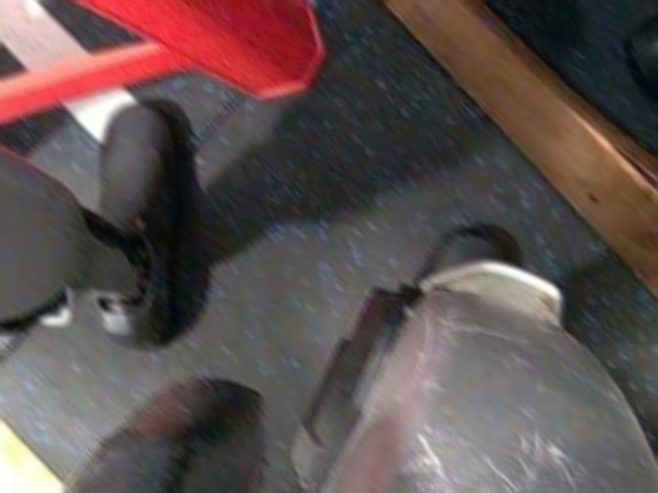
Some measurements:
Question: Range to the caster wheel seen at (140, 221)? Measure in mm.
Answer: 628 mm

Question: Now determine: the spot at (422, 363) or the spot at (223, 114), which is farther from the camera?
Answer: the spot at (223, 114)

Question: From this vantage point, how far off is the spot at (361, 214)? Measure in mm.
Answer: 633 mm

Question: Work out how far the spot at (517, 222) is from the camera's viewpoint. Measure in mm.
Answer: 605 mm

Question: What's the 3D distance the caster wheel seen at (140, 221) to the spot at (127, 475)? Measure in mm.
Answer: 574 mm

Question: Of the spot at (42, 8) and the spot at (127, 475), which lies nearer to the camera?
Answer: the spot at (127, 475)

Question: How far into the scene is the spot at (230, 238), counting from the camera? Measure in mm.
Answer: 662 mm

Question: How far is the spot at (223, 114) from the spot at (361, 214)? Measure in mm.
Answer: 137 mm

